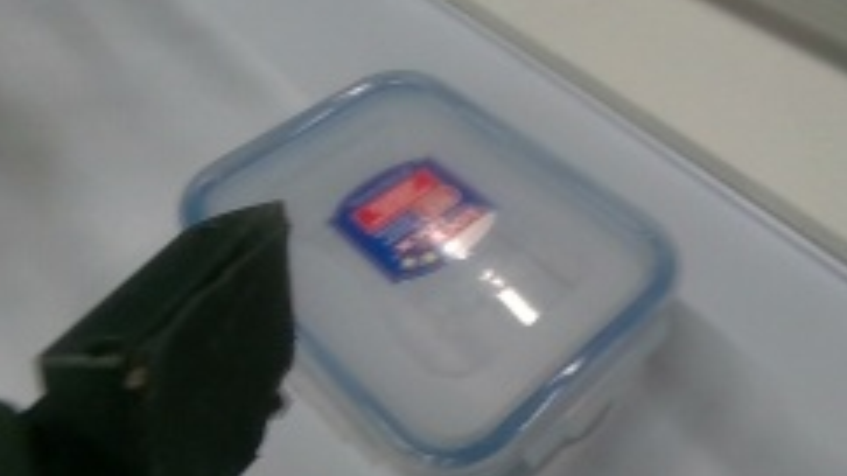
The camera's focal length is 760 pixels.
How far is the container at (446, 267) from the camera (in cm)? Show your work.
Actual size ≈ 8.8 cm
Edge pixels: (312, 367), (564, 166)
Apparent size = sqrt((564 - 312)^2 + (367 - 166)^2) = 322 px
Depth = focal length * actual size / apparent size = 760 * 8.8 / 322 = 20.8 cm
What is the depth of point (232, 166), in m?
0.22
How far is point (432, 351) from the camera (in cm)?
17.8
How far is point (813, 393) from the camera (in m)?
0.22
